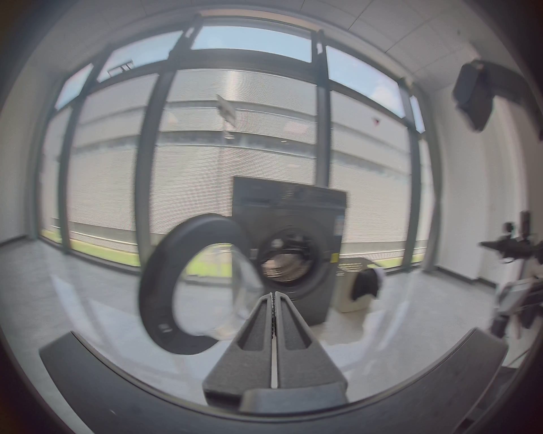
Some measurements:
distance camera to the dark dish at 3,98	Dark dish not visible
